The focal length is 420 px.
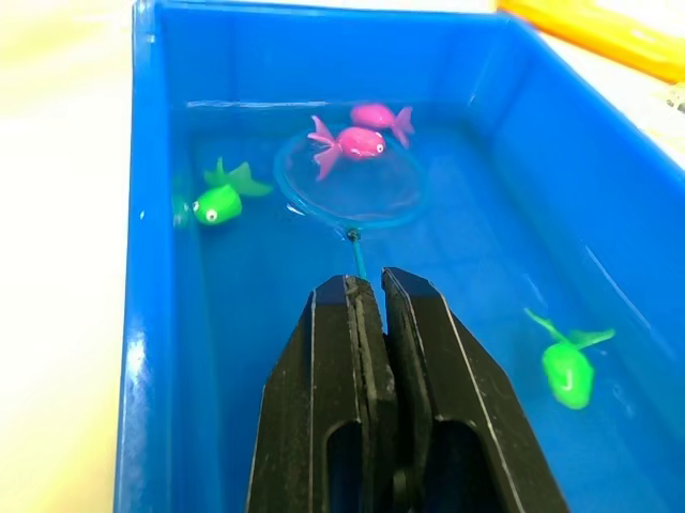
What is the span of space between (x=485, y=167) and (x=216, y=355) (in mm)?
181

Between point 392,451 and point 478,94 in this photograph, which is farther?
point 478,94

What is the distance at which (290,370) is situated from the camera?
6.4 cm

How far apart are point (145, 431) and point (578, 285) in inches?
7.53

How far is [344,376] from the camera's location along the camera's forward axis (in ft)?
0.199

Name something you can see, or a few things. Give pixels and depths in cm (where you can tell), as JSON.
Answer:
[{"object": "net", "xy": [353, 176]}, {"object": "tub", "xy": [162, 139], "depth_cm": 13.3}, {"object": "pink fish", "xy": [351, 141], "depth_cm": 21.5}]

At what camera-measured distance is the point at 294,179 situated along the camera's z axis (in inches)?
7.94

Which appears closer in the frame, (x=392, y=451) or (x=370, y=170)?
(x=392, y=451)

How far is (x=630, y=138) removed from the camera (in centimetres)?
18.0

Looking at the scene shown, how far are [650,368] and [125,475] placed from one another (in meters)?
0.191

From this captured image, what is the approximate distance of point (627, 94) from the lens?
14.66 inches

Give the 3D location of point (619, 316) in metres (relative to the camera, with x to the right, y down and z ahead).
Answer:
(0.121, 0.028, 0.182)

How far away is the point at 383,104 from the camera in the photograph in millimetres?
243

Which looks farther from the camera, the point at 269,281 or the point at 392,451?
the point at 269,281

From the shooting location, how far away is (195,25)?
18.7 centimetres

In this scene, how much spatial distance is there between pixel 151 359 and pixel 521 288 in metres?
0.164

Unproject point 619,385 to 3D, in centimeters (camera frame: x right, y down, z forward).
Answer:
(11.4, 5.5, 17.2)

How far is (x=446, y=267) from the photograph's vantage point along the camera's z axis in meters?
0.195
